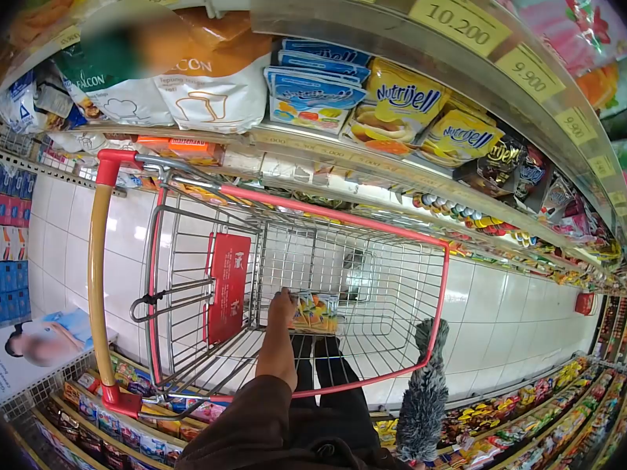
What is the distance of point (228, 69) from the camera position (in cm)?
16.9

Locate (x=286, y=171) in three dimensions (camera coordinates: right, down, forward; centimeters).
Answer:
(-6.2, -14.4, 53.1)

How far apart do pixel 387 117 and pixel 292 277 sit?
0.61m

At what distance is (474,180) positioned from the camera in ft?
1.02

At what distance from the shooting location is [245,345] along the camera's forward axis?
23.39 inches

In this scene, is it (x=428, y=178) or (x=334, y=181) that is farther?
(x=334, y=181)

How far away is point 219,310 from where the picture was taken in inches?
19.41

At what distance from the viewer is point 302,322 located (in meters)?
0.72

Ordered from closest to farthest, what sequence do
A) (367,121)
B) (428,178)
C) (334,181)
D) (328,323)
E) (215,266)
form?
(367,121) → (428,178) → (215,266) → (334,181) → (328,323)

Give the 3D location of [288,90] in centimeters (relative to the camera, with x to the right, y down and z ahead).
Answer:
(-2.7, -15.5, 22.5)

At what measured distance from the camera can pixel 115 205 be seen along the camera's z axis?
1131 mm

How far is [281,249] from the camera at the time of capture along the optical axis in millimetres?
778

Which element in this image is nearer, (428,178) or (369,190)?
(428,178)

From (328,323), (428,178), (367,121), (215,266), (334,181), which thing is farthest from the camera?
(328,323)

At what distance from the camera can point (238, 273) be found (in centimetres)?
57.6

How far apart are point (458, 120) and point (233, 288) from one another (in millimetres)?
559

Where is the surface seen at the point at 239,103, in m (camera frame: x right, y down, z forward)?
(-0.081, -0.142, 0.225)

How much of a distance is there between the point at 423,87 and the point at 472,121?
0.08 metres

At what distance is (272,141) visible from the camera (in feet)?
1.01

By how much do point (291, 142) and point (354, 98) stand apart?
107mm

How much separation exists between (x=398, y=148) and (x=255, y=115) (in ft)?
0.62

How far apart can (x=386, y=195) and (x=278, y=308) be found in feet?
1.31
